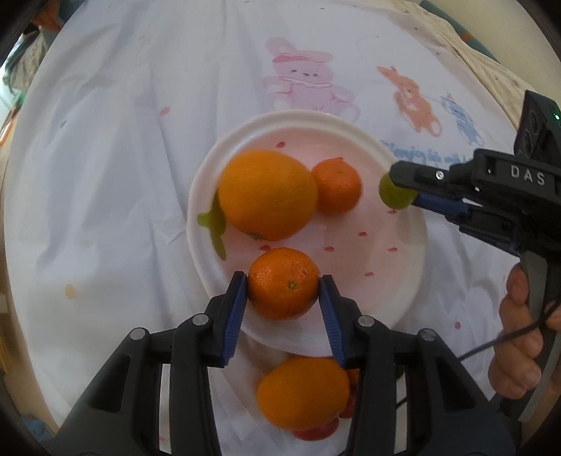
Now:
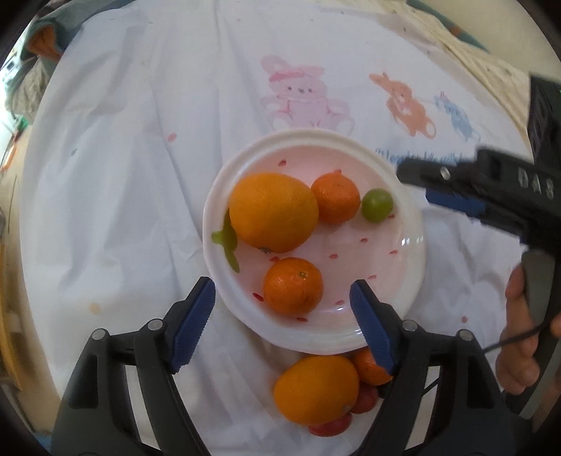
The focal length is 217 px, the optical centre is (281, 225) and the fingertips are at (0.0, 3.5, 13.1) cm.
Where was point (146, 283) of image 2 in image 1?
[124, 267]
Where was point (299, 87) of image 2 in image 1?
[305, 71]
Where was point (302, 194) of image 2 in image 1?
[300, 176]
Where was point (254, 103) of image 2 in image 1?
[255, 82]
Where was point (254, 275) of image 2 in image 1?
[241, 264]
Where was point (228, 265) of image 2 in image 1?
[214, 251]
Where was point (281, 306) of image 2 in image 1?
[268, 300]
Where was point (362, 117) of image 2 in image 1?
[367, 107]
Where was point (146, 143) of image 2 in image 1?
[137, 116]
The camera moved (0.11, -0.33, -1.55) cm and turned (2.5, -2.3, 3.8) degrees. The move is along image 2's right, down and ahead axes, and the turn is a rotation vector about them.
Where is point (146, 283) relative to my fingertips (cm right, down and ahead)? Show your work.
Match in image 1: (124, 267)
Lens distortion: too large to triangulate
Depth by eye ≈ 13.3 cm
Right of the camera ≈ -10.0 cm
Down from the camera ≈ 4.3 cm
From the fingertips = (right, down, depth) - fingertips = (-10.0, 4.3, 13.3) - (0.0, 3.5, 13.1) = (-10.0, 0.8, 0.2) cm
Between the fingers? no
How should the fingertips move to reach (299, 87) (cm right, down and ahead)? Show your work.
Match in image 1: (305, 71)
Lens distortion: too large to triangulate
Depth by eye ≈ 23.9 cm
Right of the camera ≈ 2.4 cm
Down from the camera ≈ -17.8 cm
From the fingertips = (right, down, depth) - fingertips = (2.4, -17.8, 23.9) - (0.0, 3.5, 13.1) = (2.4, -21.3, 10.8) cm
Between the fingers? no
